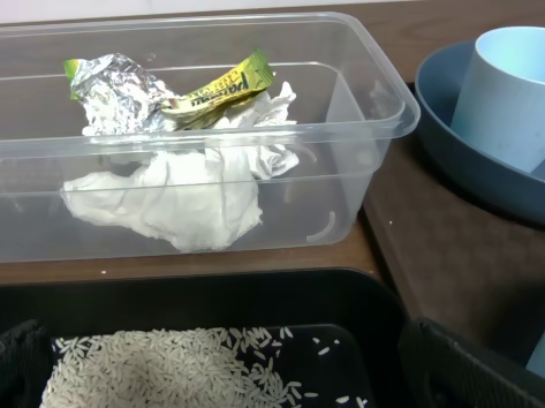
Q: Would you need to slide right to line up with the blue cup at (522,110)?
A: yep
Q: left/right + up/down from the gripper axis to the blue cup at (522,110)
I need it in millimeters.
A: 172 to the right and 29 up
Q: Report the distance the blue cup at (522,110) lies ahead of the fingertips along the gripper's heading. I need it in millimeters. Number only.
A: 145
